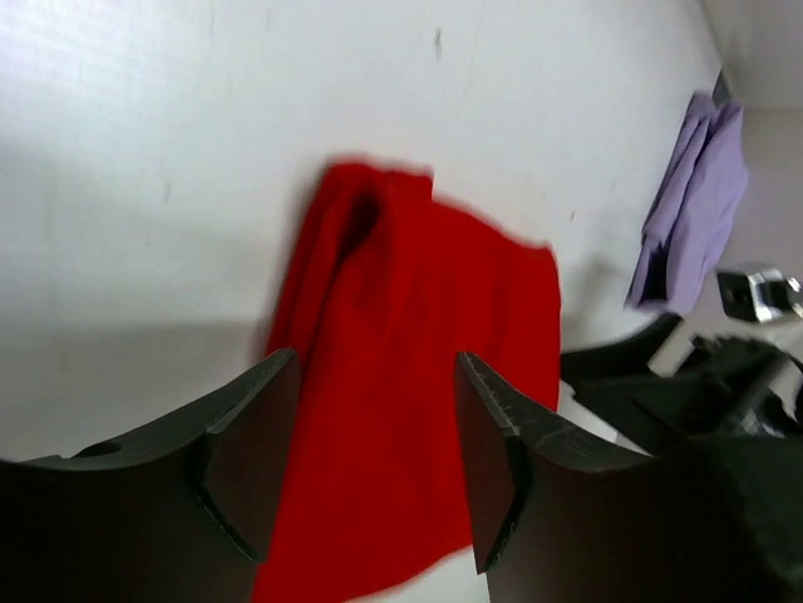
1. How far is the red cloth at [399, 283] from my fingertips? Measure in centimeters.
approx. 5.9 cm
